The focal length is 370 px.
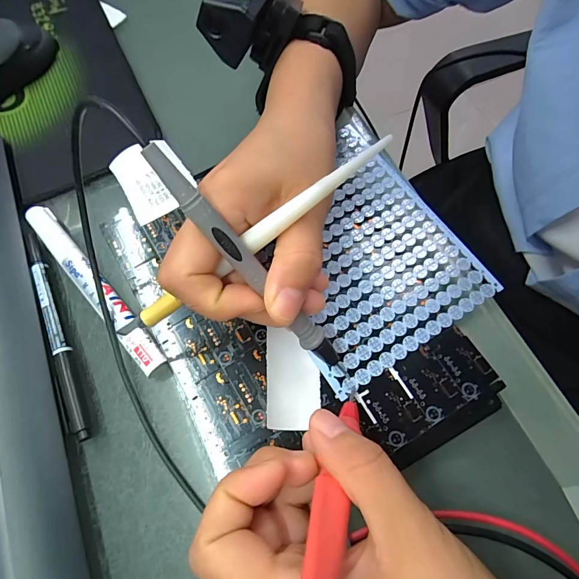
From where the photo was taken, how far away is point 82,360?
8.82 inches

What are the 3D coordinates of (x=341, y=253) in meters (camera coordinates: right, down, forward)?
(0.033, -0.022, 0.232)

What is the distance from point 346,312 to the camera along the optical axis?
218 mm

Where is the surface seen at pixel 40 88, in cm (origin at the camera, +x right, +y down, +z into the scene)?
(-20.7, -16.7, 30.9)

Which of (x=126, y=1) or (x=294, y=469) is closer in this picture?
(x=294, y=469)

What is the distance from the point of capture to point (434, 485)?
0.644 ft

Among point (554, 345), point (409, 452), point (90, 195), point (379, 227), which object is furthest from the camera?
point (554, 345)

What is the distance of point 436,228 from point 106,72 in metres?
0.296

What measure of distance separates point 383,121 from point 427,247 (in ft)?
4.097

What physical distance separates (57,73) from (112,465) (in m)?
0.314

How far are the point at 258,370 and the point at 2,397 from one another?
0.137 m

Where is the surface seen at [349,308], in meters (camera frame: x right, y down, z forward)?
(0.035, 0.011, 0.218)

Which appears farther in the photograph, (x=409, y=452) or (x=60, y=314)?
(x=60, y=314)

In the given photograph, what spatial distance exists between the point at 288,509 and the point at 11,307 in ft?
0.636

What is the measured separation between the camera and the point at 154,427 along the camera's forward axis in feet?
0.685

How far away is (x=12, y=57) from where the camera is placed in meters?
0.289

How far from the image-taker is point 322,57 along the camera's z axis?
0.215 meters

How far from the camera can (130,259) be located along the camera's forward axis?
0.234 m

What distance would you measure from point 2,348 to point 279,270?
170 millimetres

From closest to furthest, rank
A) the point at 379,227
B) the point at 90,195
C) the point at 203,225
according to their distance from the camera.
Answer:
the point at 203,225
the point at 379,227
the point at 90,195

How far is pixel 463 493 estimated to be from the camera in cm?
19.3

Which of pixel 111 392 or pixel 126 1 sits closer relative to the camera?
pixel 111 392

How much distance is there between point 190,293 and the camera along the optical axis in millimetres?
150
